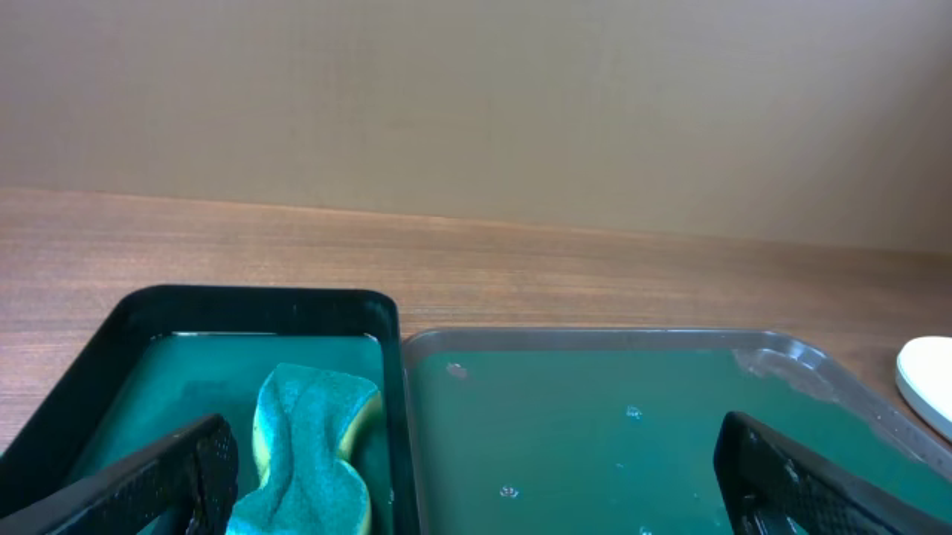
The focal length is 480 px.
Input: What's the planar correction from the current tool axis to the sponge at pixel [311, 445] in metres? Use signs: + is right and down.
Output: [-0.086, 0.121]
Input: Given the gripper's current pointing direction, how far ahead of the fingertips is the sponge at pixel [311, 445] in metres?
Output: 0.114
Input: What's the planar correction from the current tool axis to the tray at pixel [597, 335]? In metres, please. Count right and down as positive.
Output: [0.105, 0.167]
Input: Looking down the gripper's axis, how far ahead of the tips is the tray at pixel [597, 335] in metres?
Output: 0.284
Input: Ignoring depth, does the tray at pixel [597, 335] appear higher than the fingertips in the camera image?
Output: yes
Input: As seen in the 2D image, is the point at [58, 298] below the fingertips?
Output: no
